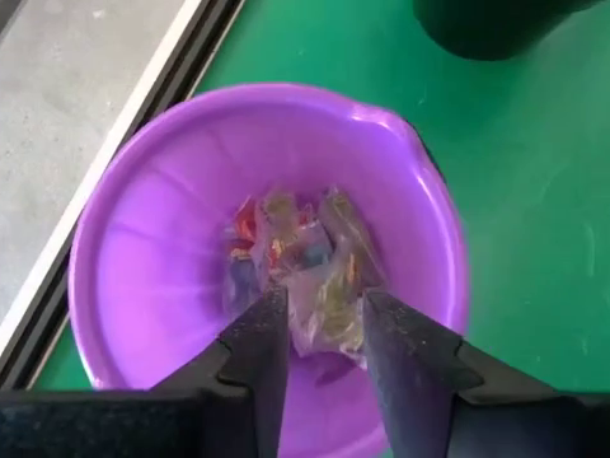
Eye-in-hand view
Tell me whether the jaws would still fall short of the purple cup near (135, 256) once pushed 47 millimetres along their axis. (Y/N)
Y.
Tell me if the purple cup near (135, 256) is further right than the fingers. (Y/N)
N.
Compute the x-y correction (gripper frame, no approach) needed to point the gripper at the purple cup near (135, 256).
Left 89 millimetres, down 27 millimetres.
